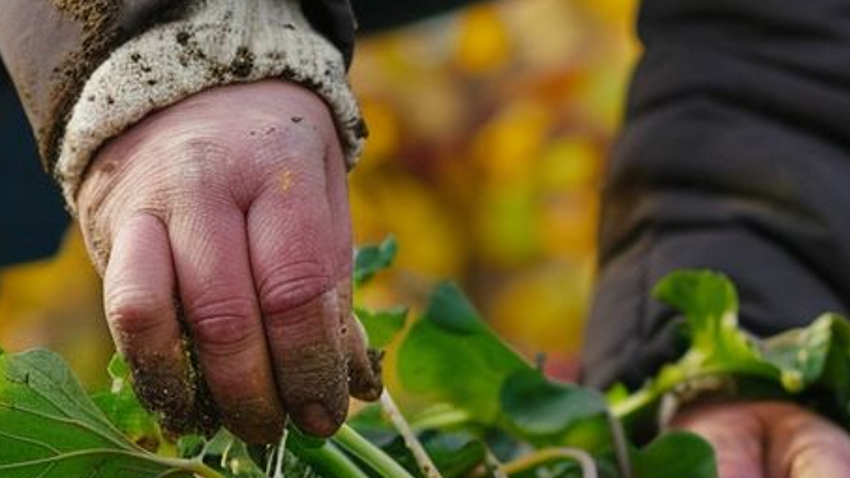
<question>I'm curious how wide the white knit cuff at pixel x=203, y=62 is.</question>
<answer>Maybe 7.8 cm.</answer>
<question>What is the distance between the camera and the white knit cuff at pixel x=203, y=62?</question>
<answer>I'd estimate 90.0 cm.</answer>
